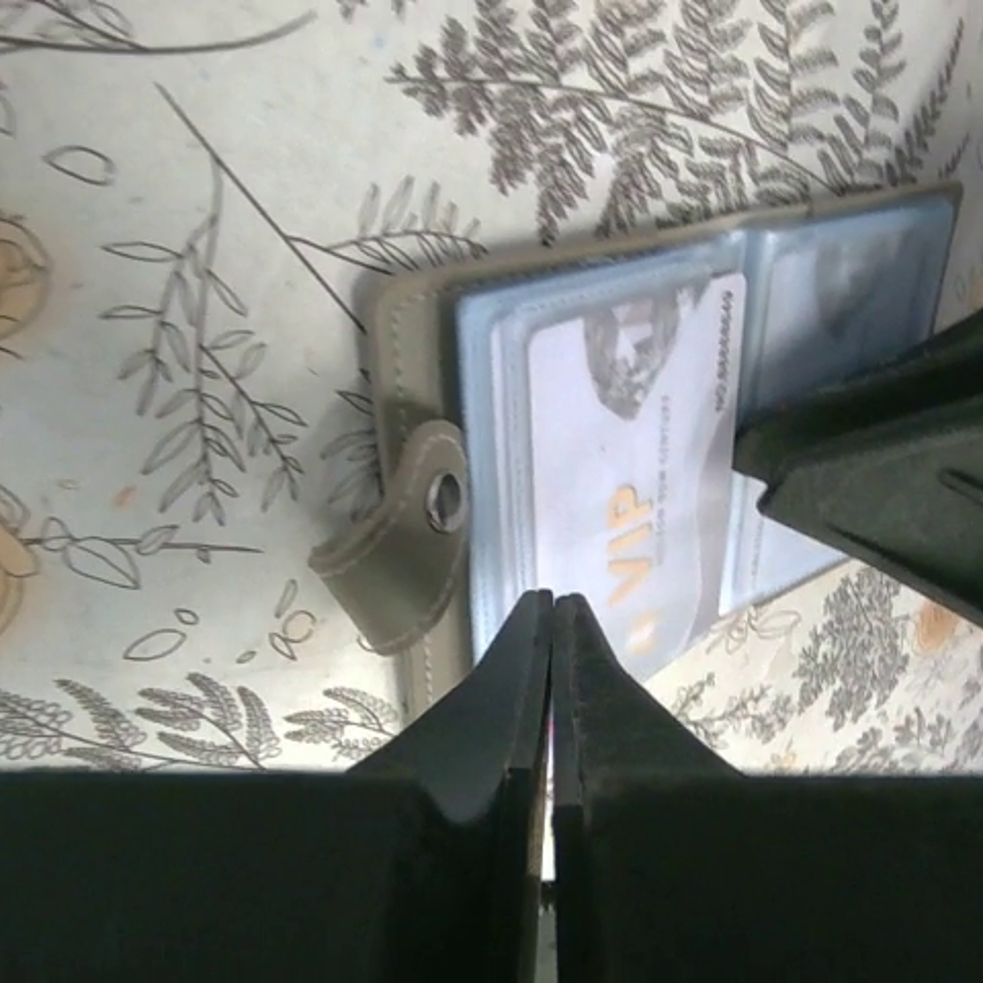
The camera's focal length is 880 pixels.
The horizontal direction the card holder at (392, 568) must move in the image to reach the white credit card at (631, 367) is right.
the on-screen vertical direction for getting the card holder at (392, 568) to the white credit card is up
